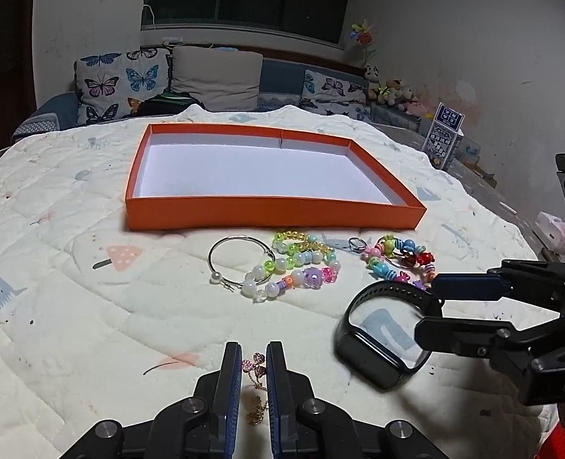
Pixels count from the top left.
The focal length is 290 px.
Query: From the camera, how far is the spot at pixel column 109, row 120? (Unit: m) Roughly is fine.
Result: Approximately 1.38 m
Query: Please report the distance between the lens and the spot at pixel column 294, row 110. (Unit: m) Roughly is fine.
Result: Approximately 0.55 m
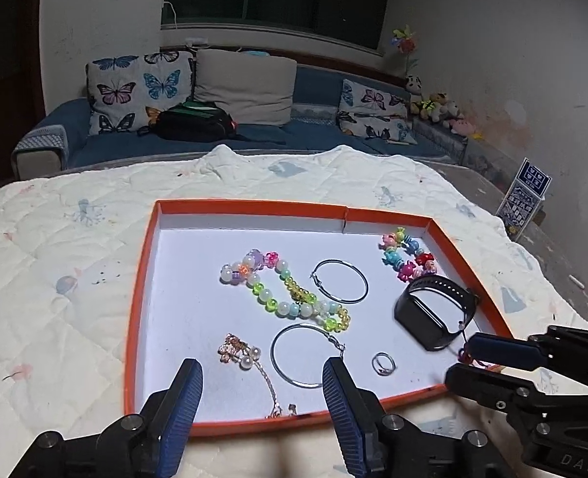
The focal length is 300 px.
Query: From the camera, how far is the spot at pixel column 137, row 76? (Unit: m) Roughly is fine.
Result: Approximately 1.29 m
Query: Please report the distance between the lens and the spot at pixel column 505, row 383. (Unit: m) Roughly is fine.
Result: Approximately 0.11 m
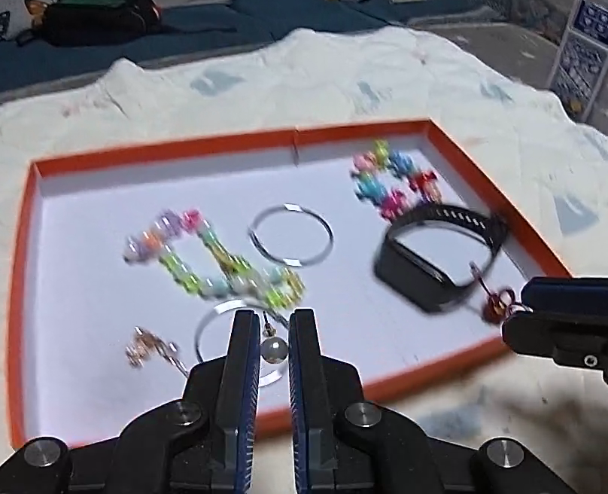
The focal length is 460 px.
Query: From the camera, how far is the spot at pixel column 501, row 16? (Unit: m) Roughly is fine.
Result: Approximately 1.73 m
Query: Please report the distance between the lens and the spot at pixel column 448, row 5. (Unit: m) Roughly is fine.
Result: Approximately 1.81 m
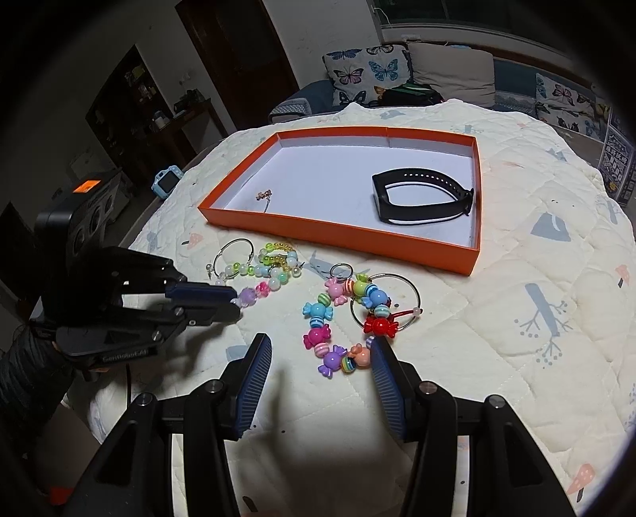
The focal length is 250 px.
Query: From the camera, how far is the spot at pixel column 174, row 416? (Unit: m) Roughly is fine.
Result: Approximately 0.06 m
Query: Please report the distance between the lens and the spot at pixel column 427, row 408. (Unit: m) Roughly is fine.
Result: Approximately 0.07 m
